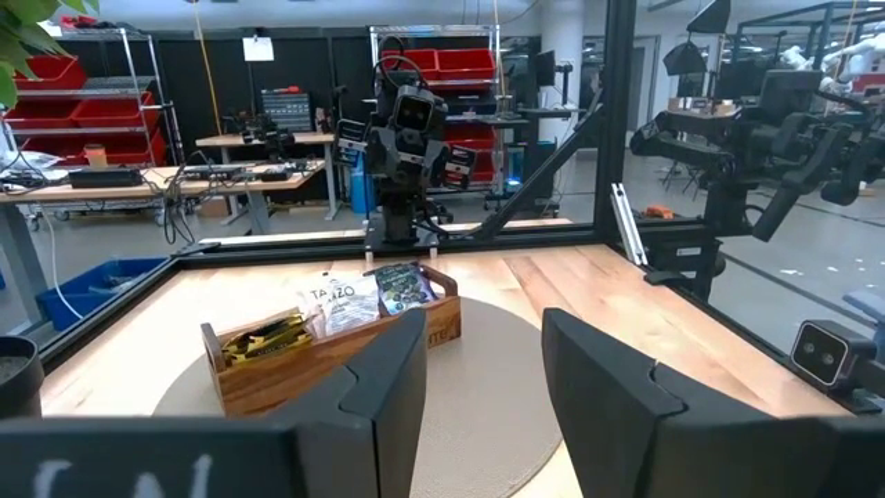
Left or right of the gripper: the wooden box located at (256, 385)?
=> Left
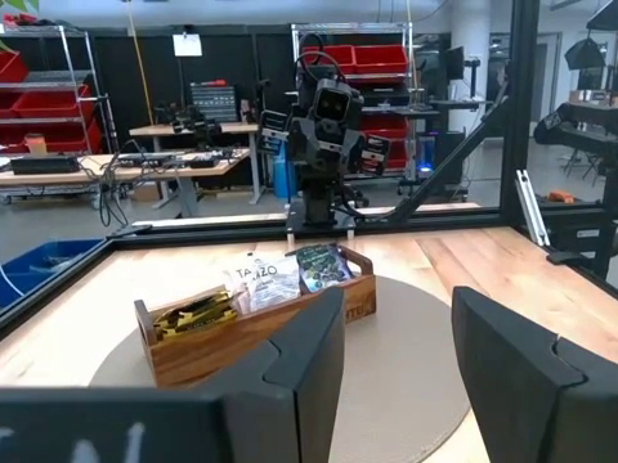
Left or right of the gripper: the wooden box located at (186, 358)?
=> Left
